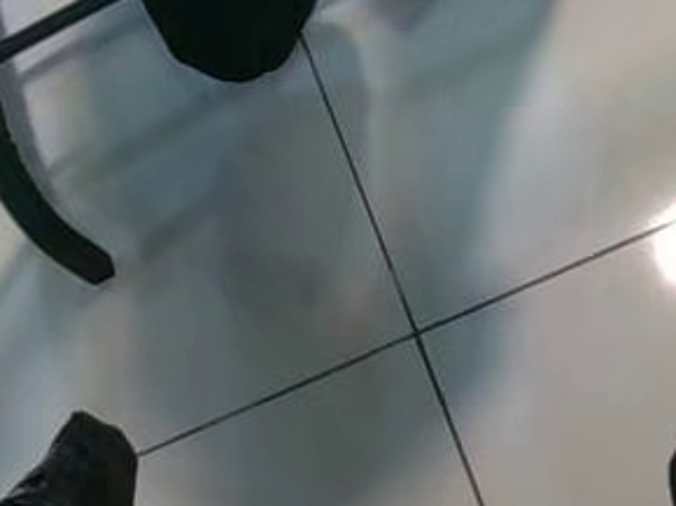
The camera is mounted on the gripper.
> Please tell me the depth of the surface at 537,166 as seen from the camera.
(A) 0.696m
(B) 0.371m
A
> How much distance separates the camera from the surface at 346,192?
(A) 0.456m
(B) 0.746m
B
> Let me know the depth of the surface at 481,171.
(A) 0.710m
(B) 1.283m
A
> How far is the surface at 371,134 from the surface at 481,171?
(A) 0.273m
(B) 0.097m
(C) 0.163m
B
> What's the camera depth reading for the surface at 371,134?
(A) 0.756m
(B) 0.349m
A
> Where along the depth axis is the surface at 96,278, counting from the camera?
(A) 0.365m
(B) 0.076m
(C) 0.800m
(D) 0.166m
C
